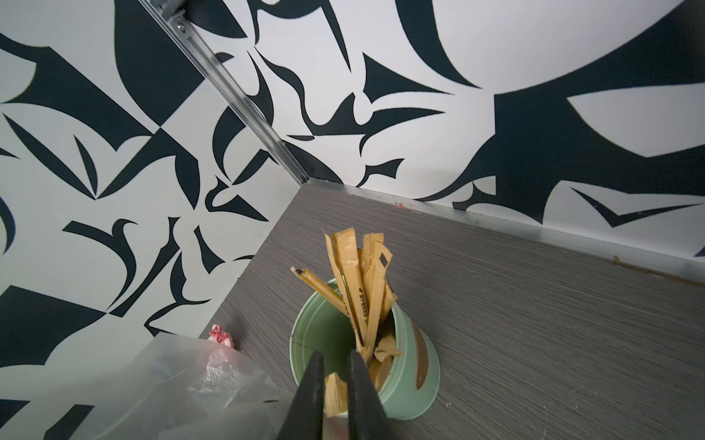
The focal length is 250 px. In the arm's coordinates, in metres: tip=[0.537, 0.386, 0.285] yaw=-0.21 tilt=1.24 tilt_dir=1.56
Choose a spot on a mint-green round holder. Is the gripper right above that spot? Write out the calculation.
Mint-green round holder: pixel (321, 332)
Where the gripper would land: (457, 423)
Gap right in the image ≈ -0.097 m
Gap up in the image ≈ 0.066 m
Image right, in the arm's axes = (cos(yaw), sin(yaw)) = (cos(-0.21), sin(-0.21)) = (0.978, -0.208)
Image up, in the arm's axes = (-sin(yaw), cos(yaw)) = (0.208, 0.978)
Move = gap right * image right + gap up * image up = -0.097 * (0.978, -0.208) + 0.066 * (0.208, 0.978) = (-0.081, 0.085) m
Goal = tip + move = (0.537, 0.386) + (-0.081, 0.085) = (0.456, 0.471) m
Distance to move = sqrt((-0.081)^2 + 0.085^2) = 0.117 m
Lined up (within 0.02 m)? 0.117 >= 0.02, so no
